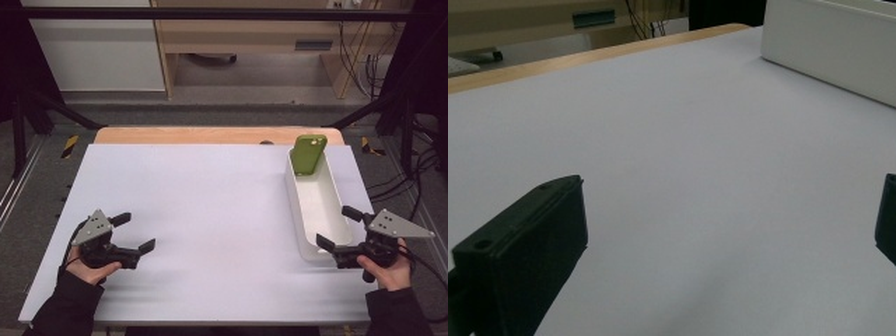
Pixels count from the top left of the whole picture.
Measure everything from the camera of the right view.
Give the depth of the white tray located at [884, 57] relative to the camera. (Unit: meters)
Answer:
Around 0.325 m.
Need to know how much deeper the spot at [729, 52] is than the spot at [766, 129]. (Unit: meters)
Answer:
Around 0.175 m.
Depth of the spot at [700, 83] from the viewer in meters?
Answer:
Around 0.379 m.
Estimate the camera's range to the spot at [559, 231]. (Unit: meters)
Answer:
Around 0.080 m.
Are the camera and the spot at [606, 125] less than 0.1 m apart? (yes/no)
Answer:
No.
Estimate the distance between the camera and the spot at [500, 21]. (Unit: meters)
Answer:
Around 1.248 m.
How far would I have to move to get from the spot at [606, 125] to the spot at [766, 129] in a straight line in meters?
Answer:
Around 0.157 m.
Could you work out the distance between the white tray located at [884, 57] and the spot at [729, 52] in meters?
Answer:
Around 0.219 m.
